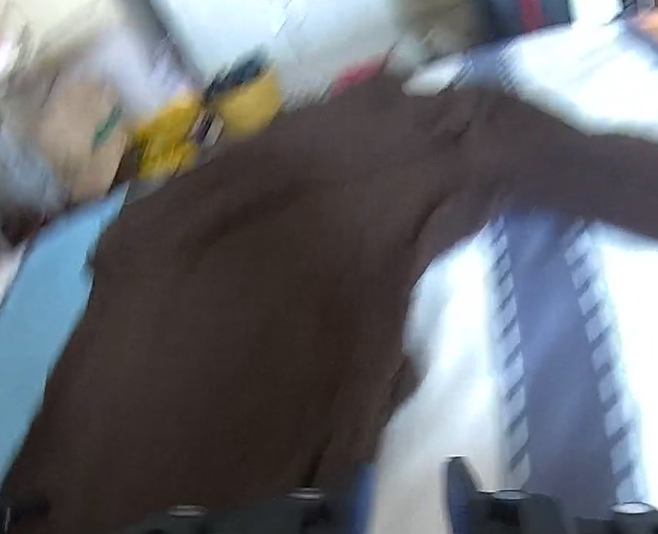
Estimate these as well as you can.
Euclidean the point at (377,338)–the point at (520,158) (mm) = 175
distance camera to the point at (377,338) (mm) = 304
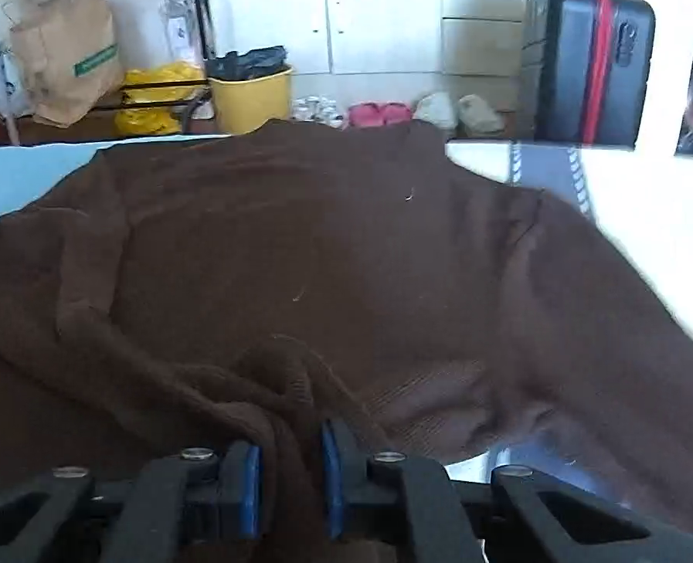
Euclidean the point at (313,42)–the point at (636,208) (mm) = 1553
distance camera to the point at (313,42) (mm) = 1731
